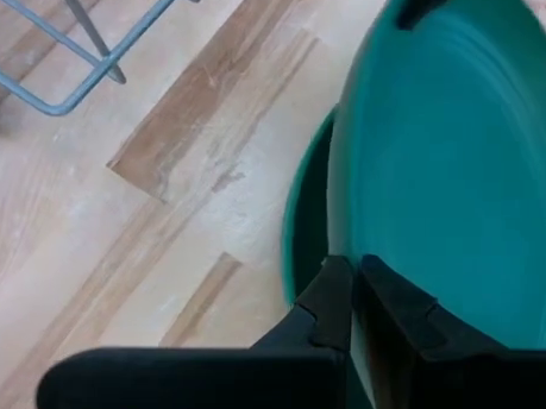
### Which lies at a shorter distance from the camera: pixel (x=270, y=278) or pixel (x=397, y=329)?
pixel (x=397, y=329)

### Under 20 centimeters from the camera, pixel (x=5, y=146)?
no

### Work out how far pixel (x=39, y=370) is from the camera's viewpoint.
around 22.9 centimeters

### Answer this for the image: pixel (x=249, y=127) closer to the camera than pixel (x=477, y=70)?
no

